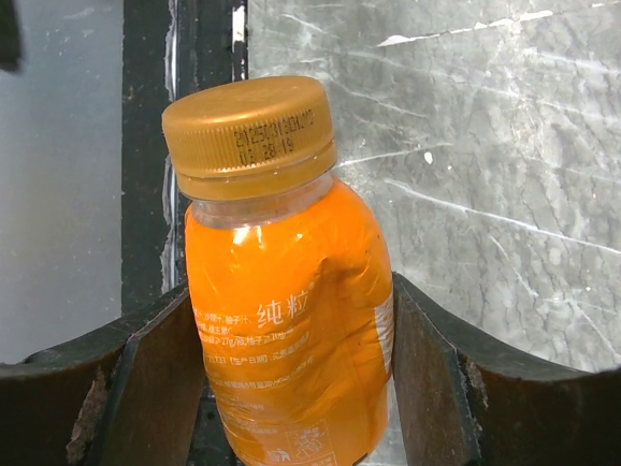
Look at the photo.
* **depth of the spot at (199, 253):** 10.1 cm
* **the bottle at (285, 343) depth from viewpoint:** 9.8 cm
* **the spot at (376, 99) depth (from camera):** 29.4 cm
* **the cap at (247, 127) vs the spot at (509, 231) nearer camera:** The cap at (247, 127)
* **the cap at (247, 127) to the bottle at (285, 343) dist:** 4.9 cm
